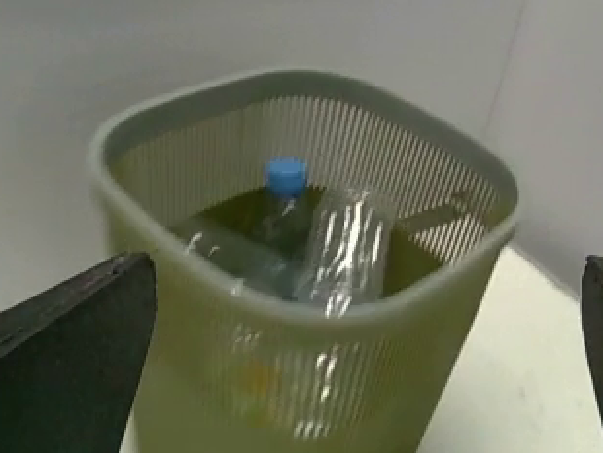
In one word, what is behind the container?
Wall
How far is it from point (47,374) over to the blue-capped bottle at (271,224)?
Going straight from point (47,374) to the blue-capped bottle at (271,224) covers 550 millimeters.
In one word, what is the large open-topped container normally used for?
Trash
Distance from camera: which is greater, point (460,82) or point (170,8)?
Between point (460,82) and point (170,8), the one lying at greater depth is point (460,82).
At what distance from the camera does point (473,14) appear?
The distance between the lens and point (473,14) is 869 millimeters.
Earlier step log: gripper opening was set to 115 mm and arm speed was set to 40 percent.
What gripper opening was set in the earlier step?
115 mm
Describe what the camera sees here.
A greenish bin with ribbed, see-through sides stands on a pale surface against a plain light wall, with clear plastic bottles inside it. One of the bottles has a blue cap. Dark gripper fingers show at the left and right edges of the picture.
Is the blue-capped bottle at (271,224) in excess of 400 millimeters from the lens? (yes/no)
Yes.
